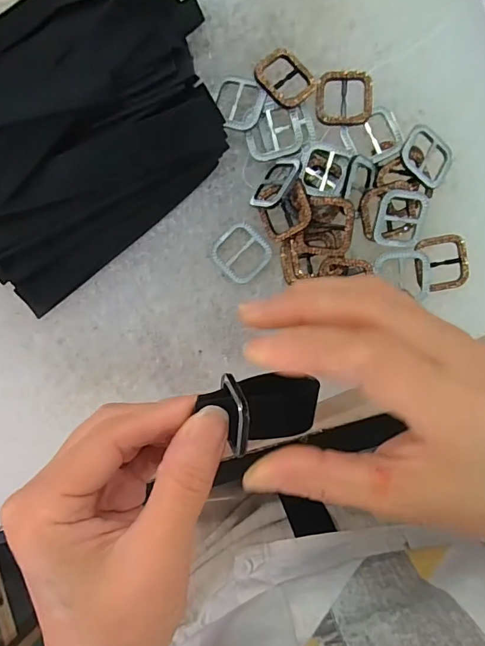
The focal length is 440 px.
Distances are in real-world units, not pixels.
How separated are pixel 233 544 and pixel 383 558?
0.126 metres

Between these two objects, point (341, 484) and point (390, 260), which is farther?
point (390, 260)

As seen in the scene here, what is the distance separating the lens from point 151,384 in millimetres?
239

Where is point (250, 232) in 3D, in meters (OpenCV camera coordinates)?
(0.004, -0.048, 0.239)

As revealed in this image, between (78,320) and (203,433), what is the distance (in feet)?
0.386

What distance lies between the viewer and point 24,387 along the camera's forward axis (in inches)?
9.23

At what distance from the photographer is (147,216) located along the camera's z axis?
23.7 centimetres

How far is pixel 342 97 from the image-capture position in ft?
0.798

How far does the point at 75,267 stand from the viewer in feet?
0.762

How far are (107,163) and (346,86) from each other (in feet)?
0.429

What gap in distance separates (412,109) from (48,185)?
19.3cm

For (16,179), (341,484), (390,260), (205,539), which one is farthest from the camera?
(205,539)

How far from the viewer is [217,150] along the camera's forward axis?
0.233 meters

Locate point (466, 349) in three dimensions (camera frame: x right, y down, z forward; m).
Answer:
(0.075, 0.010, 0.150)

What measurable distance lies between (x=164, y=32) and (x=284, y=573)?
1.092 ft

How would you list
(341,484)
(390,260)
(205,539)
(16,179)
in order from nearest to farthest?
(341,484) < (16,179) < (390,260) < (205,539)

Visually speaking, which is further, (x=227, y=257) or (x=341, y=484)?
(x=227, y=257)

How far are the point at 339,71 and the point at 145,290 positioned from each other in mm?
154

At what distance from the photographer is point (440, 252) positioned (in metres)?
0.245

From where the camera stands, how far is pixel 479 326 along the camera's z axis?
0.239 m

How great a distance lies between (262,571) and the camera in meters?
0.315

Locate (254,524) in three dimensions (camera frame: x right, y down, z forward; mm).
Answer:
(10, 167, 351)

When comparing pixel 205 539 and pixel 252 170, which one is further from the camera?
pixel 205 539
